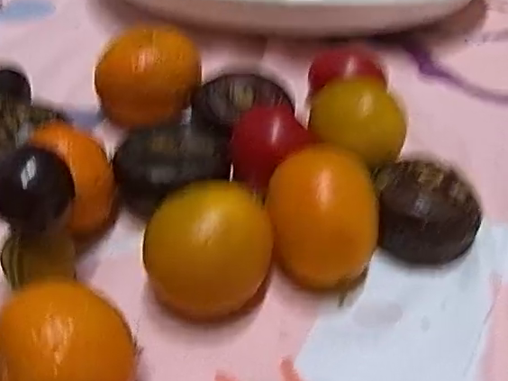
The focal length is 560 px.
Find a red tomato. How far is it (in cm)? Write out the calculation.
Pixel: (269, 133)
Endpoints: (233, 169), (295, 114)
Size in the image = √((295 − 233)² + (169 − 114)²) = 83 px
Real size ≈ 2.9 cm
Distance = focal length × real size / size in the image = 560 × 2.9 / 83 = 19.6 cm
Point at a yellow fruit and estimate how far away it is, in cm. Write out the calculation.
Pixel: (209, 240)
Endpoints: (208, 181), (208, 320)
Size in the image = 320 − 181 = 139 px
Real size ≈ 3.9 cm
Distance = focal length × real size / size in the image = 560 × 3.9 / 139 = 15.7 cm
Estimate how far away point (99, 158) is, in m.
0.178
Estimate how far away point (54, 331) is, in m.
0.124
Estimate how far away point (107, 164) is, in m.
0.182
